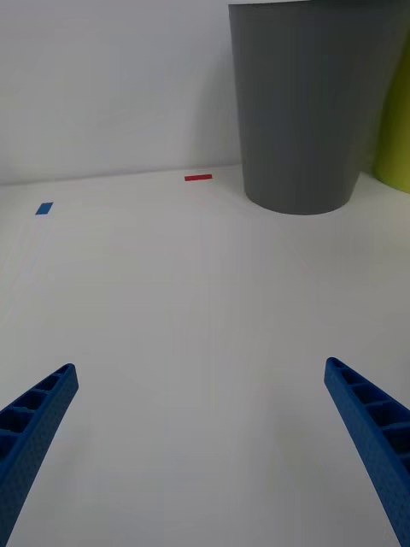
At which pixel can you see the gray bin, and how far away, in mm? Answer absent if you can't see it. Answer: (313, 103), 355 mm
